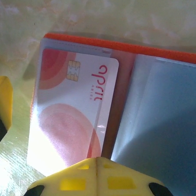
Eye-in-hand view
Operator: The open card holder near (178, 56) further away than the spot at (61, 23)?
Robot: No.
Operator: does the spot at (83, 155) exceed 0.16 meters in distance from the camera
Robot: No.
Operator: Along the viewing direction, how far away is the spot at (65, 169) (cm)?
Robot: Approx. 7.6 centimeters.
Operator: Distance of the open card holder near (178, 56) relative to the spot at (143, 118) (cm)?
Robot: Approx. 3.4 centimeters.
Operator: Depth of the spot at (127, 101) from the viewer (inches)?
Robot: Approx. 3.6 inches.
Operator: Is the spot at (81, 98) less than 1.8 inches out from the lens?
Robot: No.
